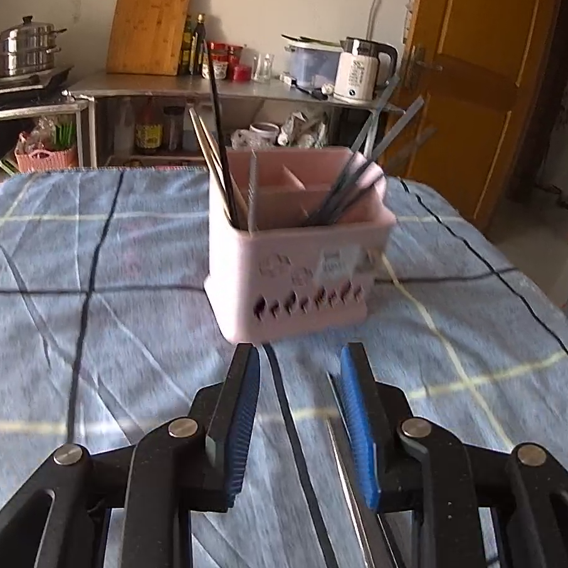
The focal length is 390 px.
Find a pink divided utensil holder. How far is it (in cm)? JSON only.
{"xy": [278, 281], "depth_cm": 30.6}
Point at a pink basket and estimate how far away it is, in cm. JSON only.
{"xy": [37, 162], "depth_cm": 105.3}
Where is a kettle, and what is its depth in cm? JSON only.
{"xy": [358, 60], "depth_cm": 120.9}
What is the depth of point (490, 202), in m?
1.889
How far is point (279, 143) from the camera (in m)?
1.621
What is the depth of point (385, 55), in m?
1.242
